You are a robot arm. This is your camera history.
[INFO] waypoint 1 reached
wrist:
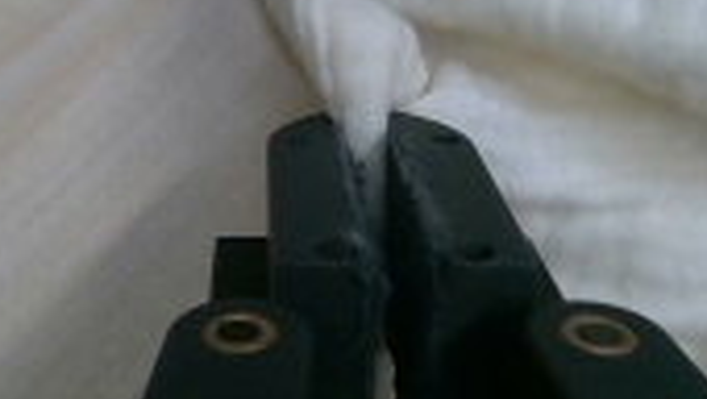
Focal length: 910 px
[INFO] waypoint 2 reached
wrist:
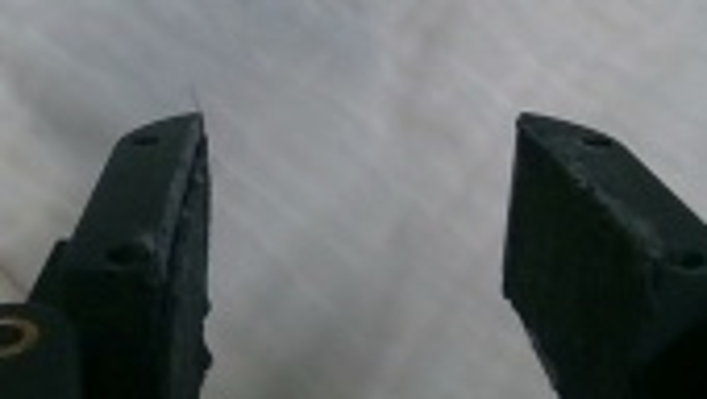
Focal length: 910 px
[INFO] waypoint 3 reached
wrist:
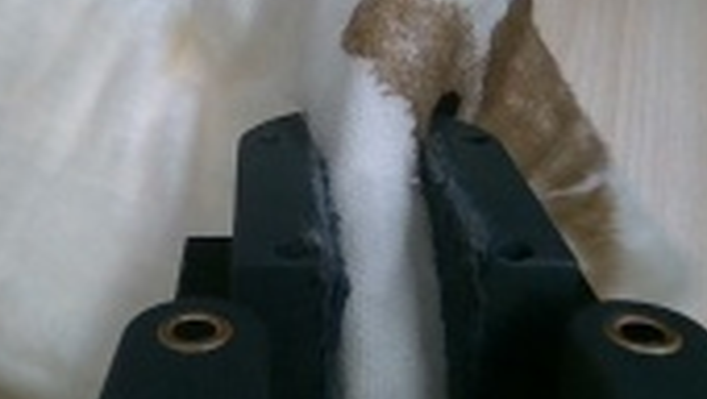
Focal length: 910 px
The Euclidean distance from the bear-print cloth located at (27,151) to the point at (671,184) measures 14.5 cm.
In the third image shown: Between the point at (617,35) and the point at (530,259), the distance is 15.2 cm.
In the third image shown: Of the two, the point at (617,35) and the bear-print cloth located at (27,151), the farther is the point at (617,35).
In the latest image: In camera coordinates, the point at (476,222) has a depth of 8.5 cm.
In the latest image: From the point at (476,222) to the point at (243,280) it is 2.2 cm.
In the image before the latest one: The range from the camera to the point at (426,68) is 16.9 cm.
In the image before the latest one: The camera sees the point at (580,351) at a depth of 8.7 cm.
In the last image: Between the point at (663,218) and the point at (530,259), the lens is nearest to the point at (530,259).
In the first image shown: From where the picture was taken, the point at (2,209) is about 11.9 cm away.
